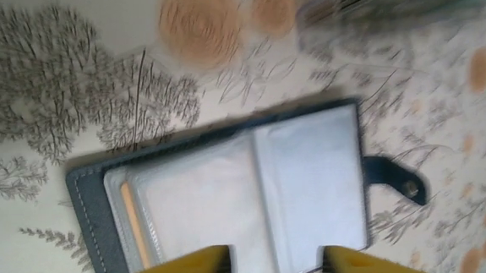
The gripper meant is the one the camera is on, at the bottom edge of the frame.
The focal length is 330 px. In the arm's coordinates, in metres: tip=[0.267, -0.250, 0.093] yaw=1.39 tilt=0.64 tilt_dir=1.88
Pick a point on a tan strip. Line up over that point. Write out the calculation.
Tan strip: pixel (126, 192)
Spot straight below the gripper: (191, 194)
Error right in the image ≈ -0.028 m
Error up in the image ≈ 0.006 m
Image right, in the arm's axes = (cos(yaw), sin(yaw)) = (cos(1.39), sin(1.39)) = (0.180, 0.984)
Image up, in the arm's axes = (-sin(yaw), cos(yaw)) = (-0.984, 0.180)
Move = error right · image right + error up · image up = -0.028 · (0.180, 0.984) + 0.006 · (-0.984, 0.180) = (-0.011, -0.026) m
Goal = tip + move = (0.267, -0.250) + (-0.011, -0.026) = (0.256, -0.276) m
Length of the move = √((-0.011)² + (-0.026)²) = 0.028 m
Lined up before the move (within 0.02 m)? 0.028 ≥ 0.02, so no
